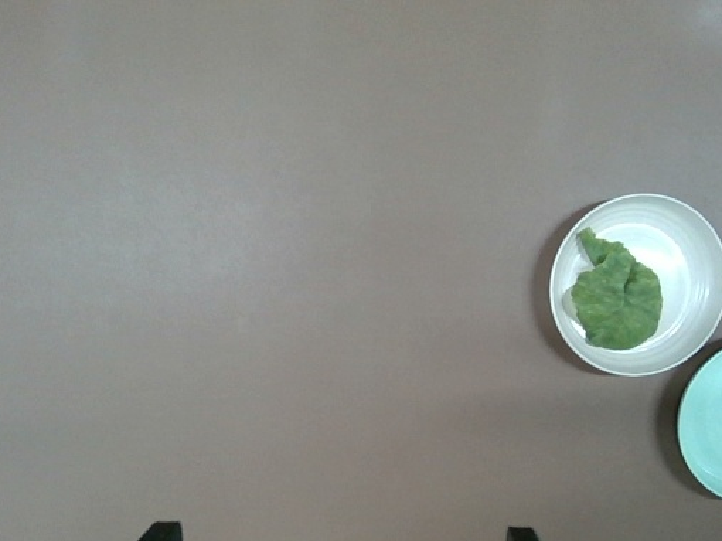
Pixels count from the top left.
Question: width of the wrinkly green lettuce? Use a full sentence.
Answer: The real-world width of the wrinkly green lettuce is close to 10 centimetres.

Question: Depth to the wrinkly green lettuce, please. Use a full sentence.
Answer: The distance between the lens and the wrinkly green lettuce is 60 centimetres.

